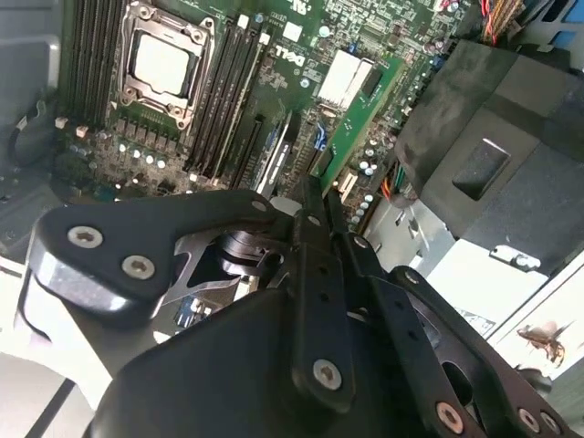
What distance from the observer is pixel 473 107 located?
0.705ft

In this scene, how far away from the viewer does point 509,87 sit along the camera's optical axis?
19.6 centimetres

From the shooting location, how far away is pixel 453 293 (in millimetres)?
237

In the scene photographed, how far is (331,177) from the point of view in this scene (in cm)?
15.8

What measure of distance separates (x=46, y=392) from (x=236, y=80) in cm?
195.7

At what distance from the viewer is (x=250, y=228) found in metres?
0.11

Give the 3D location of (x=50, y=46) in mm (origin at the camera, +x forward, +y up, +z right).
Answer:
(313, 148, -210)

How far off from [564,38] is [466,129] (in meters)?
0.07

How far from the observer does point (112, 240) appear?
0.08 metres

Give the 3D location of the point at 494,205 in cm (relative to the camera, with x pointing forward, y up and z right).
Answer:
(20.2, 0.6, 11.4)

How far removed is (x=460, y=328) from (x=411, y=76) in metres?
0.26

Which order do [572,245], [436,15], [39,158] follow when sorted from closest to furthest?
1. [572,245]
2. [436,15]
3. [39,158]

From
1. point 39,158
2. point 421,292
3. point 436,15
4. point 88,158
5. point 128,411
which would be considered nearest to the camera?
point 128,411

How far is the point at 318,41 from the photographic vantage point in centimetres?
30.1

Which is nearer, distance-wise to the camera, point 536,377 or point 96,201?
point 96,201

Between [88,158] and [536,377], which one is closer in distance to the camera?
[88,158]

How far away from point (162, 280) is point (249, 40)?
0.911ft

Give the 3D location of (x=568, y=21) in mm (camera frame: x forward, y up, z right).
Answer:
(202, 110, 156)

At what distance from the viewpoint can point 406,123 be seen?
0.993 ft

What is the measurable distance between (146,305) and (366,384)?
4.8 cm

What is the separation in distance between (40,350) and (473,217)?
20.8 cm

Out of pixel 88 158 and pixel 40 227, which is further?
pixel 88 158

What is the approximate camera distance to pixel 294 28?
11.71 inches
